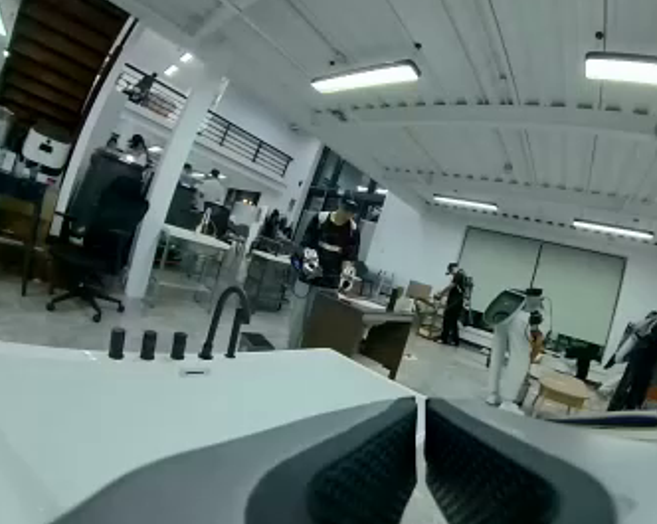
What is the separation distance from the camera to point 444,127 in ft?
10.679

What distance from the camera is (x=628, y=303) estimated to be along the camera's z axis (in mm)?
3489

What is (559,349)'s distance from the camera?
4.259 meters

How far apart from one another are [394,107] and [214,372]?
10.793ft

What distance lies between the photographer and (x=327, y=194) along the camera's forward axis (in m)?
6.260

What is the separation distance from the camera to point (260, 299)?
168.27 inches

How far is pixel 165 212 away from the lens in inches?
127.95

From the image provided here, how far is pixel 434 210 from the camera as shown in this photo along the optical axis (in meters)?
5.463

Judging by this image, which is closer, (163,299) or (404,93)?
(404,93)

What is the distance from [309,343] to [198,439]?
1.593m

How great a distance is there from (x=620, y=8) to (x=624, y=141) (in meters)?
1.569

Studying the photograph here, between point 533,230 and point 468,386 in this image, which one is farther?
point 533,230

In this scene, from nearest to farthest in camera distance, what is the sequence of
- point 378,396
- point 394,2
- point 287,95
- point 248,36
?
point 378,396
point 394,2
point 248,36
point 287,95

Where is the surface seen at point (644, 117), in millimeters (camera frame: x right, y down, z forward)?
(2529, -1247, 1431)

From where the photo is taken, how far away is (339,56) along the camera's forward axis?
273.2 centimetres

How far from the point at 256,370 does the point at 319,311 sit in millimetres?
1117

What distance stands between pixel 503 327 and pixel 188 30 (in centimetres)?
459.2

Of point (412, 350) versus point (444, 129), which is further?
point (412, 350)

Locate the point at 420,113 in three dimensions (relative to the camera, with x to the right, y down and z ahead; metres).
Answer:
(0.947, -1.657, 2.975)

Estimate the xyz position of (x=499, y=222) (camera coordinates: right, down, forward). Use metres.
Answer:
(3.117, -0.739, 4.864)

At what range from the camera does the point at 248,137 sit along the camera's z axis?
6553 mm

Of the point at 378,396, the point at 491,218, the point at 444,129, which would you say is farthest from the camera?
the point at 491,218

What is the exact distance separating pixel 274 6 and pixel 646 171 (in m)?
4.227
